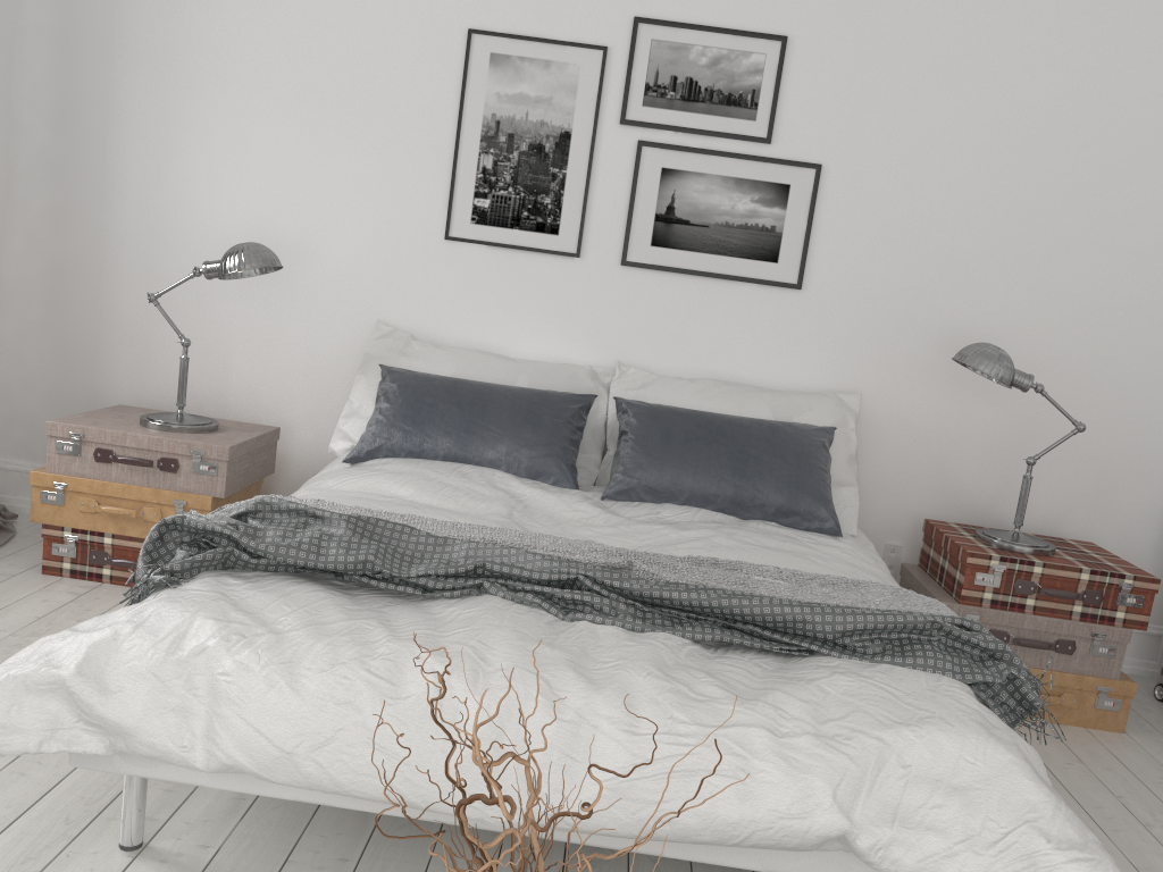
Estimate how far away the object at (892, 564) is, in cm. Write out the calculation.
Edge pixels: (900, 544), (897, 581)
Physical size ≈ 15.3 cm
Apparent size = √((900 - 897)² + (581 - 544)²) = 37 px
Focal length ≈ 1010 px
Distance = focal length · physical size / apparent size = 1010 · 15.3 / 37 = 417.6 cm
